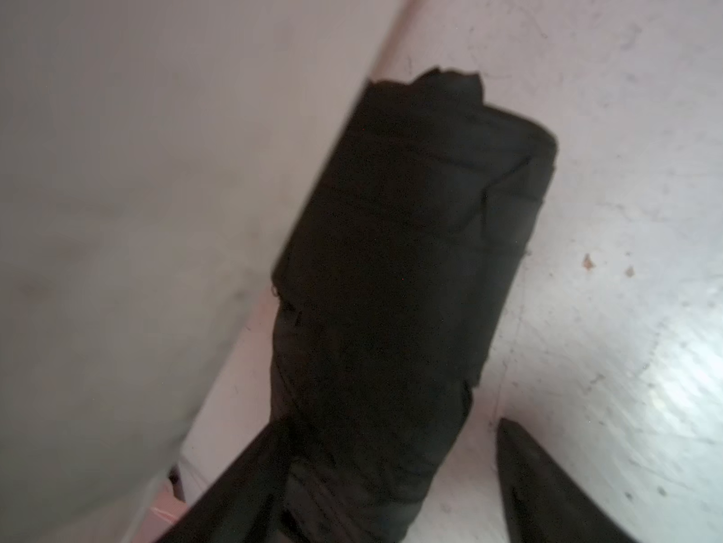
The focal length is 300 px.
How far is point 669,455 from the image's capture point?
72 mm

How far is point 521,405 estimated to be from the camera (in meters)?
0.091

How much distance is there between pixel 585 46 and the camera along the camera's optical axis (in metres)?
0.073

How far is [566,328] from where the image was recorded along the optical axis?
0.082 m

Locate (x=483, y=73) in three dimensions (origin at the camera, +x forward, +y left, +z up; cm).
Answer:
(8.6, -3.6, 5.5)

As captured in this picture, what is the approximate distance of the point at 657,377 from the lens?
7.2cm

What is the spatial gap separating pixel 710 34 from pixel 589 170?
0.112 ft

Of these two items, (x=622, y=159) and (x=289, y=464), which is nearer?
(x=622, y=159)

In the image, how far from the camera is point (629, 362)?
75 mm

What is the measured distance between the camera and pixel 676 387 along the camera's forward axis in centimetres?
7.0

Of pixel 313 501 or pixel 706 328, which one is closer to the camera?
pixel 706 328

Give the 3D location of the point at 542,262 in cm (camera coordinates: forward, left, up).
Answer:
(8.4, -5.3, 0.2)

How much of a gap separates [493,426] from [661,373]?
4.8 cm

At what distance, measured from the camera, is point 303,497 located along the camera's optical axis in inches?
4.08

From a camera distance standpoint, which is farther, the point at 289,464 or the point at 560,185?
the point at 289,464

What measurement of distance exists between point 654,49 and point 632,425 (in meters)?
0.090

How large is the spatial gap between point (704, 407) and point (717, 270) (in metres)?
0.032

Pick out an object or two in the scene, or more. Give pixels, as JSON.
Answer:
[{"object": "dark strap handle", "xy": [406, 263]}]
